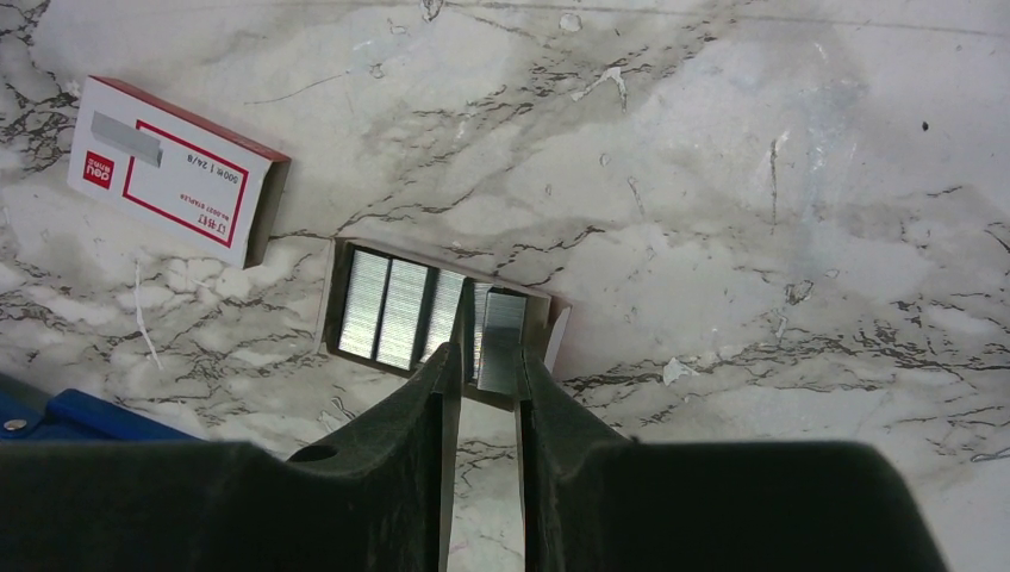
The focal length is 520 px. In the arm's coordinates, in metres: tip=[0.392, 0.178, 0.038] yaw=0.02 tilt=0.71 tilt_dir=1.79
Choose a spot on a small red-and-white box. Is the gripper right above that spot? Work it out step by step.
Small red-and-white box: at (187, 175)
Going straight down, the gripper lands at: (498, 342)
Error right in the image ≈ -0.101 m
Error up in the image ≈ 0.053 m
Image right, in the arm's axes = (cos(yaw), sin(yaw)) = (cos(0.02), sin(0.02)) = (1.000, 0.020)
Image up, in the arm's axes = (-sin(yaw), cos(yaw)) = (-0.020, 1.000)
Move = error right · image right + error up · image up = -0.101 · (1.000, 0.020) + 0.053 · (-0.020, 1.000) = (-0.102, 0.051) m
New position = tip + move = (0.392, 0.178) + (-0.102, 0.051) = (0.290, 0.229) m
Length of the move = √((-0.102)² + 0.051²) = 0.114 m
Lined up (within 0.02 m)? 0.114 ≥ 0.02, so no
